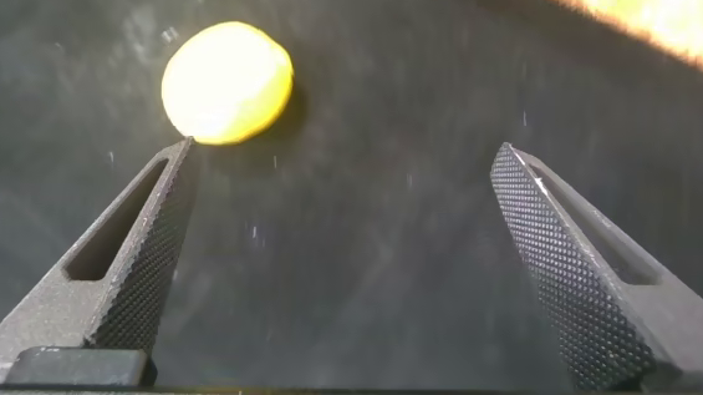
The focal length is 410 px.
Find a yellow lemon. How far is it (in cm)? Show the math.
Location: (228, 75)
Endpoints: (180, 131), (272, 39)
Span in the image = sqrt((272 - 180)^2 + (131 - 39)^2) = 130 px
Actual span: about 7.9 cm
Distance from the camera = focal length * actual span / span in the image = 410 * 7.9 / 130 = 24.9 cm
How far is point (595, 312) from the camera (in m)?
0.08
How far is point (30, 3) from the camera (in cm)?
32.8
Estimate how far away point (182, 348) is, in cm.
27.5
